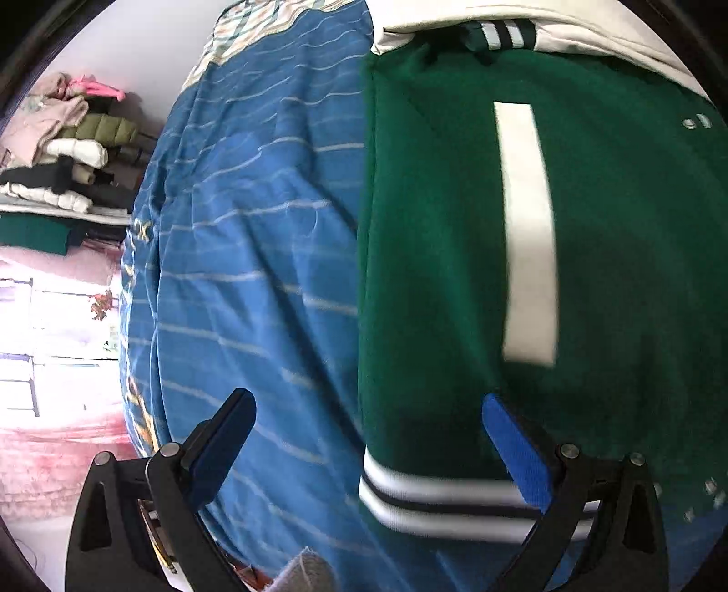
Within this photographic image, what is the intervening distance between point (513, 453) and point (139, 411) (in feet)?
1.60

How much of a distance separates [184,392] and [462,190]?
0.31 m

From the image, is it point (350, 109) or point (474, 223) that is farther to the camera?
point (350, 109)

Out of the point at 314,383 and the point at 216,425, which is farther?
the point at 314,383

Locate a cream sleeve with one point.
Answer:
(591,38)

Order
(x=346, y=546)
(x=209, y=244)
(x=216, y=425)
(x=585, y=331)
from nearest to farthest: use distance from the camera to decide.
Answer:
(x=216, y=425) < (x=585, y=331) < (x=346, y=546) < (x=209, y=244)

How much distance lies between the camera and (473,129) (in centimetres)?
13.3

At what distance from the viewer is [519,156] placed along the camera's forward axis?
121 mm

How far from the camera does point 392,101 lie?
15.1cm

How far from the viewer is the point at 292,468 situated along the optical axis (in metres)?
0.17

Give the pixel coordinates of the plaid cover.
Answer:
(255, 17)

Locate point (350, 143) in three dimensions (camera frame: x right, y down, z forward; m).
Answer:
(-0.011, -0.122, 0.180)

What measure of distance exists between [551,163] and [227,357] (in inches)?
10.79

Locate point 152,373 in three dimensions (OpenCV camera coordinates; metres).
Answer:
(-0.279, 0.084, 0.281)

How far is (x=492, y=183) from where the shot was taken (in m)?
0.13

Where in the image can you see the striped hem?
[432, 498]

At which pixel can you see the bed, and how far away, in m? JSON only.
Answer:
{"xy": [255, 283], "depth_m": 0.205}

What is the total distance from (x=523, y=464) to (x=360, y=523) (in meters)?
0.13

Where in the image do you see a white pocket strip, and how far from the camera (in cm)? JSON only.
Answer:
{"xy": [528, 237], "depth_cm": 12.0}

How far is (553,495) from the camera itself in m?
0.05

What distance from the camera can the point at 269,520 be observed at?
18.3cm

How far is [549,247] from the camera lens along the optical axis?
4.50 inches

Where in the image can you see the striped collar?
[500,33]
